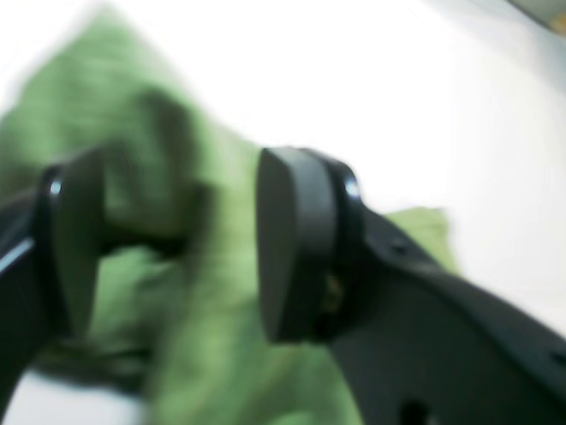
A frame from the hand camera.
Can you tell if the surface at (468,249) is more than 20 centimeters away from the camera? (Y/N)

Y

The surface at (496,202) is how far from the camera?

47.2 centimeters

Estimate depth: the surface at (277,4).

40.4 centimeters

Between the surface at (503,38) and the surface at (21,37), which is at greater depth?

The surface at (503,38)

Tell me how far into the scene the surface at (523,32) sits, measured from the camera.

68.0 centimeters

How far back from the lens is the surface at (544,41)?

70.8 centimeters

